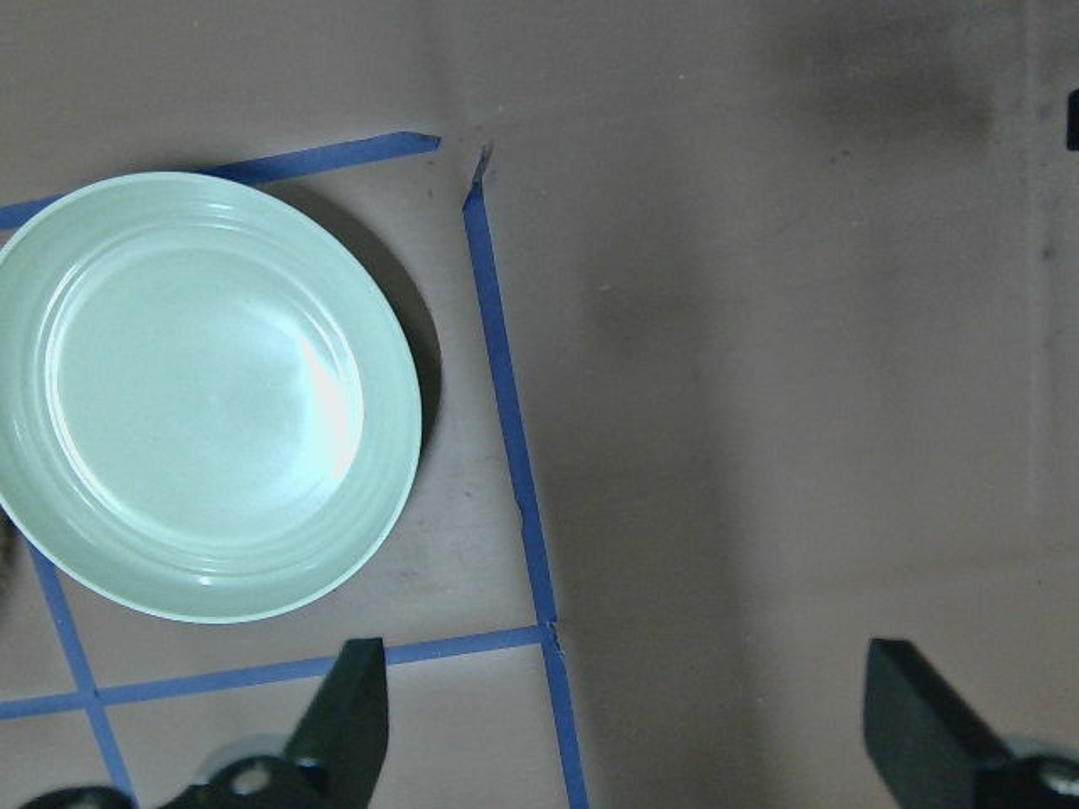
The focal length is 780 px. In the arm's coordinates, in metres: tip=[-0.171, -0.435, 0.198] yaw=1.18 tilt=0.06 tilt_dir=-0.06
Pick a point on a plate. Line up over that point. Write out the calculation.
Plate: at (211, 391)
Where the gripper would land: (565, 457)
Gap right in the image ≈ -0.160 m
Gap up in the image ≈ 0.035 m
Image right, in the arm's axes = (cos(yaw), sin(yaw)) = (cos(1.18), sin(1.18)) = (0.381, 0.925)
Image up, in the arm's axes = (-sin(yaw), cos(yaw)) = (-0.925, 0.381)
Move = gap right * image right + gap up * image up = -0.160 * (0.381, 0.925) + 0.035 * (-0.925, 0.381) = (-0.093, -0.135) m
Goal = tip + move = (-0.171, -0.435) + (-0.093, -0.135) = (-0.264, -0.570) m
Distance to move = sqrt((-0.093)^2 + (-0.135)^2) = 0.164 m
Already lined up (within 0.02 m)? 0.164 >= 0.02, so no
